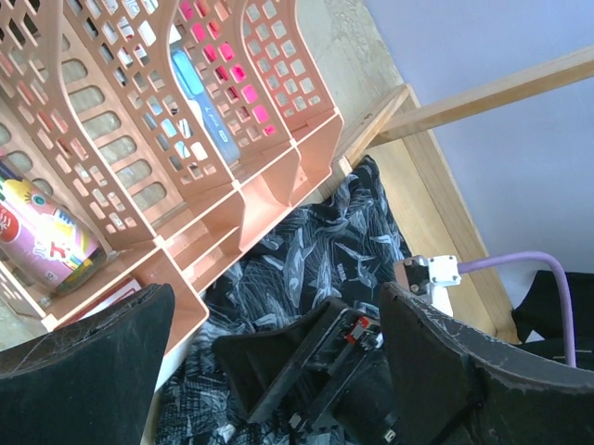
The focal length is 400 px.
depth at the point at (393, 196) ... 24.5 in
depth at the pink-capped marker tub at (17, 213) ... 9.8 in
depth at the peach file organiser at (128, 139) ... 13.8 in
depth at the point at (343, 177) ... 18.8 in
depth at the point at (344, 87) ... 22.8 in
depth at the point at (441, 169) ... 26.2 in
